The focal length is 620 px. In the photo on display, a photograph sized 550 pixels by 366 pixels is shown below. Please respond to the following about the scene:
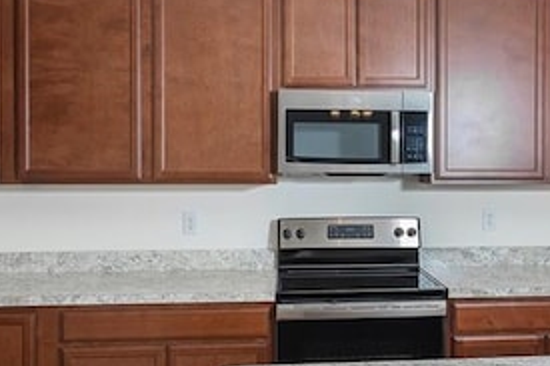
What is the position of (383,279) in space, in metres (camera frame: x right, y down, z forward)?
(0.52, 0.46, 2.91)

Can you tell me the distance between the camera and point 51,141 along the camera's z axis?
2.93m

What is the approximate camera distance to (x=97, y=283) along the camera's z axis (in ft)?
9.68

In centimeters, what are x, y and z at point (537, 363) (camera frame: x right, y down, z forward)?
(70, 48, 157)

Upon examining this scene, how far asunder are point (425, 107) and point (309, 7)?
28.4 inches

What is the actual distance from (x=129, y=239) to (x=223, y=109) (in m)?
0.86

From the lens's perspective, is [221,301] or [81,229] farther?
[81,229]

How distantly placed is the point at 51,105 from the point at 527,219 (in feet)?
8.01

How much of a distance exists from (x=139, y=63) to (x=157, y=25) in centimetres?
19

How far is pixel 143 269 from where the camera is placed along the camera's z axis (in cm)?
321

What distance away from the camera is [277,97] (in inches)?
114

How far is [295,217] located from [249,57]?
2.79 ft

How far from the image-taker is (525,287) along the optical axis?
104 inches

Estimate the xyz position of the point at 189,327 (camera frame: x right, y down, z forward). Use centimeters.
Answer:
(-35, 61, 269)

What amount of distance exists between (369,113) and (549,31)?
0.99m

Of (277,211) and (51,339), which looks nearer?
(51,339)

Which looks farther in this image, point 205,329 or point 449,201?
point 449,201

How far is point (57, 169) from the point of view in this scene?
9.65 feet

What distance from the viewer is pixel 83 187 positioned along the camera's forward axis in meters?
3.23

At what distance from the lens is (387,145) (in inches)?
113

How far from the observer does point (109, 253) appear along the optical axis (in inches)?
127
